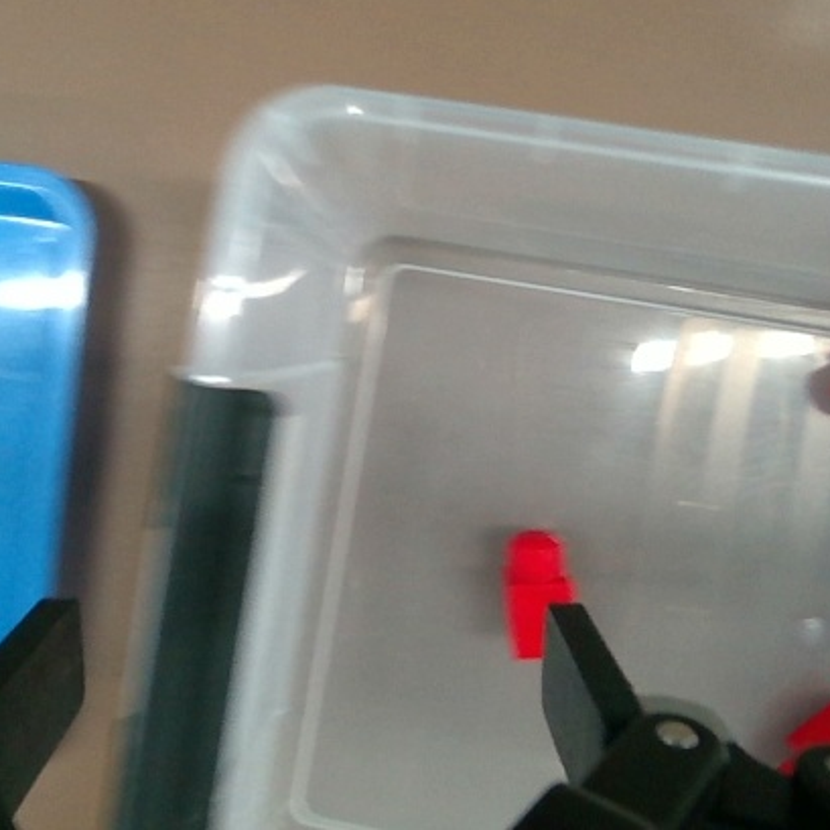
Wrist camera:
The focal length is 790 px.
Which way is the black handle, left or right of the gripper jaws? -> left
